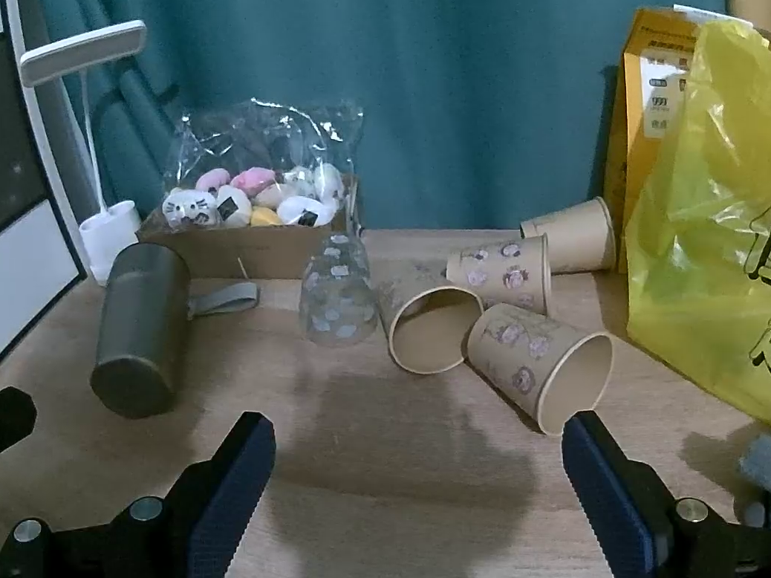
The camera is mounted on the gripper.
[request] Relative to the yellow plastic bag near (x=760, y=301), tell me if the cup is right or left in the image.
[reply] Left
[request] In this photo, which way must the cup travel vertically to reach the white desk lamp: up or down?
[reply] Up
[request] If the robot picked up the grey metal tumbler, would it need to carry it left or right to reach the yellow plastic bag near (x=760, y=301)?
[reply] Right
[request] Is the cup positioned on the right or on the left of the white desk lamp, as seen in the image?
[reply] Right
